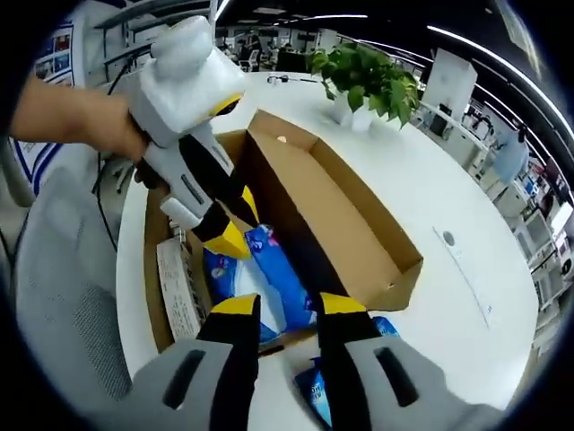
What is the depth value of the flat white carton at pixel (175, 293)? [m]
0.14

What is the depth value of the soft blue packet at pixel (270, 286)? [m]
0.17

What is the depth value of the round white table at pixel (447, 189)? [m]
0.42

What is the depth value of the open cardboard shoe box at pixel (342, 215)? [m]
0.24

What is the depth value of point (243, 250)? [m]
0.16

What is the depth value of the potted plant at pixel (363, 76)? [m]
0.38

